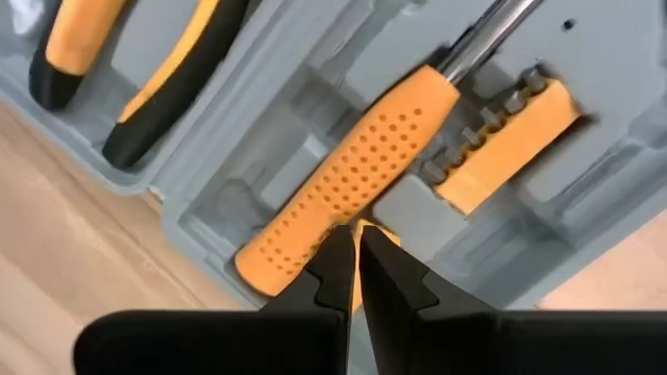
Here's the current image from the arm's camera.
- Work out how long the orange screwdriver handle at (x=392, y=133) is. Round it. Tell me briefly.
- Roughly 0.10 m at its longest.
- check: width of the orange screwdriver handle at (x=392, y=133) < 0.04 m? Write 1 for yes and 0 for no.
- 1
